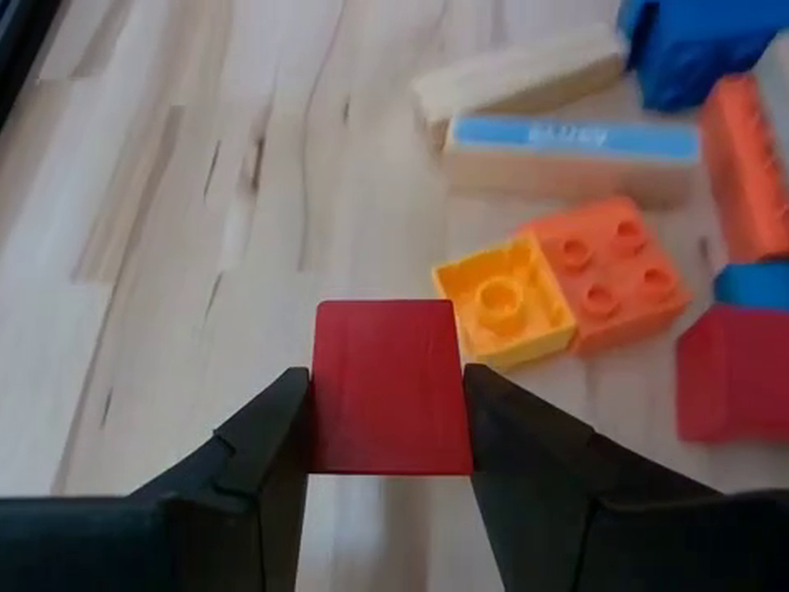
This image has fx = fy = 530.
**Which direction, right or left, would you tug the orange brick @ (627, 293) to get it farther from the middle of the image?
[A] left
[B] right**
[B]

**A graduated filter darkens the photo progressively toward its top edge. Which of the small red block @ (388, 383) or the orange brick @ (627, 293) gets darkened more?
[A] the small red block
[B] the orange brick**
[B]

**If the orange brick @ (627, 293) were nudged away from the picture's centre line, which way would it travel, left or right?
[A] left
[B] right**
[B]

**Does the blue block @ (699, 40) sit sideways between the small red block @ (388, 383) and the image's right edge?
[A] yes
[B] no**
[A]

**From the camera's angle, does the small red block @ (388, 383) head right if it's pushed away from the blue block @ (699, 40)?
[A] no
[B] yes**
[A]

**Switching sharp focus from the orange brick @ (627, 293) to the small red block @ (388, 383), should the focus distance move nearer or farther?
[A] farther
[B] nearer**
[B]

